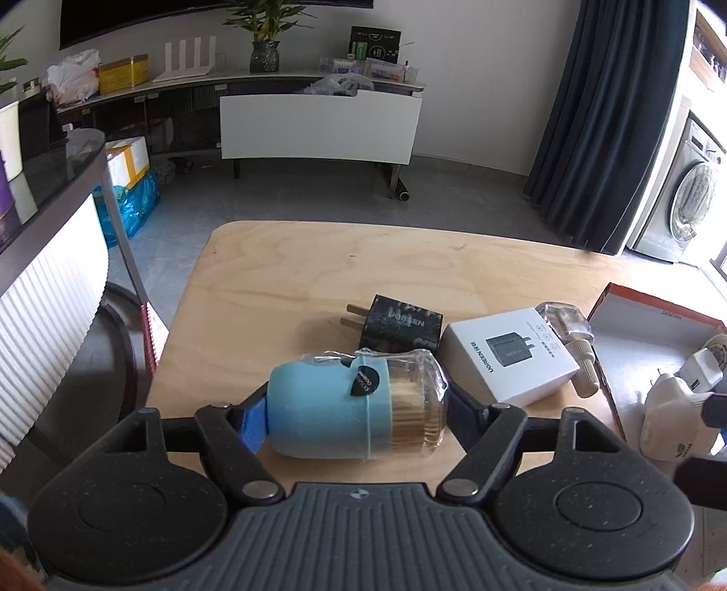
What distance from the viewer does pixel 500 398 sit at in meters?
0.160

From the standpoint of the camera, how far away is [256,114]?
0.815 meters

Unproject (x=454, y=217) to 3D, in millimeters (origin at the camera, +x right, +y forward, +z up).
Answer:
(337, 1175, 343)

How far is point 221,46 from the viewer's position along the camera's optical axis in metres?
0.915

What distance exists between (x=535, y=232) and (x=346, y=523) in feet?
4.553

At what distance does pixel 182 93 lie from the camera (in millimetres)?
924

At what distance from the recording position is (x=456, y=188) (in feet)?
4.488

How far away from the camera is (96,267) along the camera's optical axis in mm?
374

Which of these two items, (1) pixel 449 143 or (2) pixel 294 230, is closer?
(2) pixel 294 230

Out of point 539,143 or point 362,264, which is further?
point 539,143

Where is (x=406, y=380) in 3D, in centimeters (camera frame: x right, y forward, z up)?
(1.6, 12.0, -2.5)

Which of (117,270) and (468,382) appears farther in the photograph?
(117,270)

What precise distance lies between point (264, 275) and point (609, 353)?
11.24 inches

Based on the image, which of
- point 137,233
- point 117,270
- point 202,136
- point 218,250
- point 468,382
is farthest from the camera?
point 202,136

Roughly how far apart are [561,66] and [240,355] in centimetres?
173.5

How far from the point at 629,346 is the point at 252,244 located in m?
0.345

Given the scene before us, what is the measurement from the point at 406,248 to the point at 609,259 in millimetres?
292

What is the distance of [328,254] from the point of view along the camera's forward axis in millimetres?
272

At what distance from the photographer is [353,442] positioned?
0.113 metres

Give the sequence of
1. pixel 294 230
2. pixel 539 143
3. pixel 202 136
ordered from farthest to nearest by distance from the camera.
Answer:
pixel 539 143
pixel 202 136
pixel 294 230

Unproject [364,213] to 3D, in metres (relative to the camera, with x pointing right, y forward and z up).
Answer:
(0.008, 1.100, 0.324)

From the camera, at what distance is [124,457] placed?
2.41 inches

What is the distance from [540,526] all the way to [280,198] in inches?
46.67
